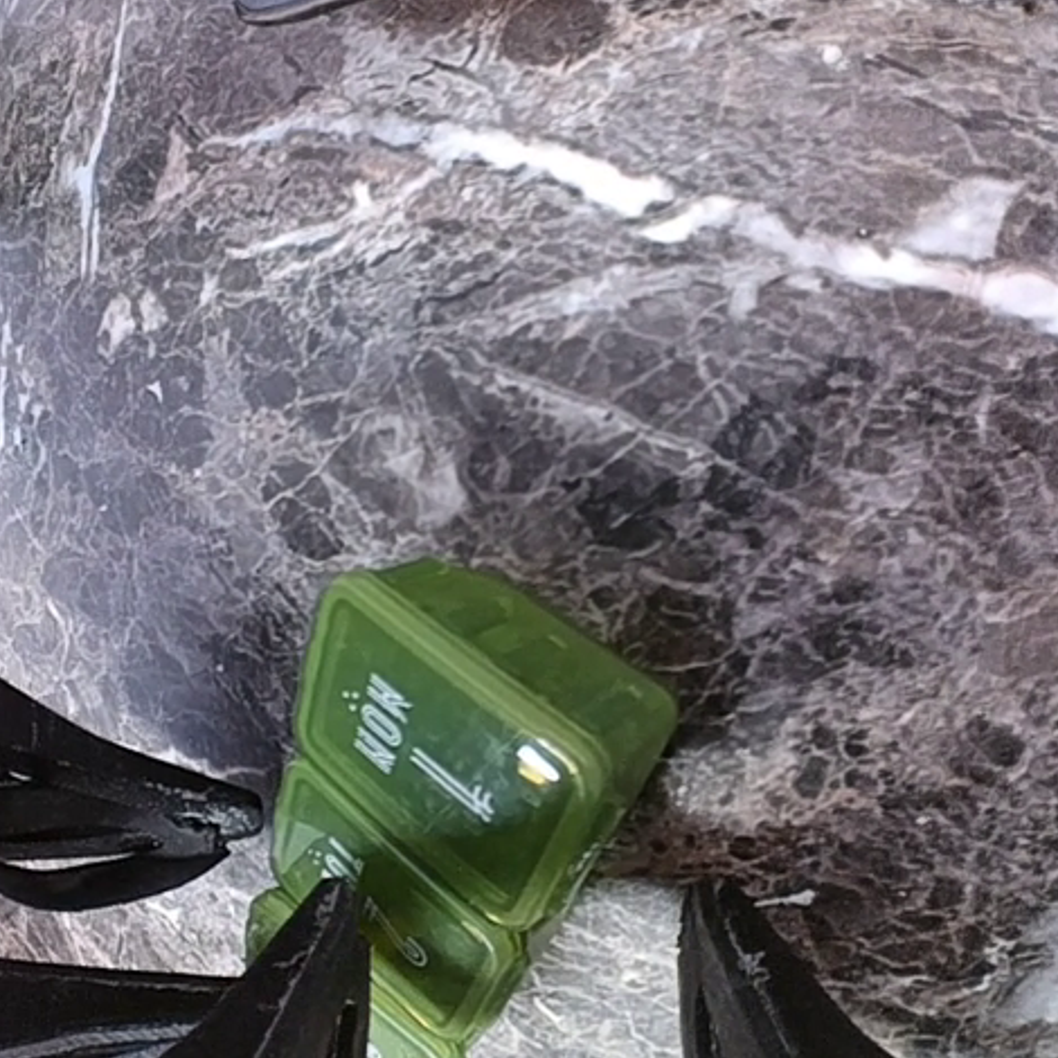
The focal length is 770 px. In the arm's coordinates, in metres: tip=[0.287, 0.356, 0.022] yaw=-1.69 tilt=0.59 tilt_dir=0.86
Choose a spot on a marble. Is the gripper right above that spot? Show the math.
Marble: at (802, 325)
Going straight down, the gripper lands at: (526, 914)
Gap right in the image ≈ 0.029 m
Gap up in the image ≈ 0.074 m
Image right, in the arm's axes = (cos(yaw), sin(yaw)) = (cos(-1.69), sin(-1.69)) = (-0.119, -0.993)
Image up, in the arm's axes = (-sin(yaw), cos(yaw)) = (0.993, -0.119)
Move = gap right · image right + gap up · image up = 0.029 · (-0.119, -0.993) + 0.074 · (0.993, -0.119) = (0.070, -0.038) m
Target = tip + move = (0.287, 0.356) + (0.070, -0.038) = (0.357, 0.318) m
Distance to move = √(0.070² + (-0.038)²) = 0.080 m
Lined up (within 0.02 m)? 0.080 ≥ 0.02, so no
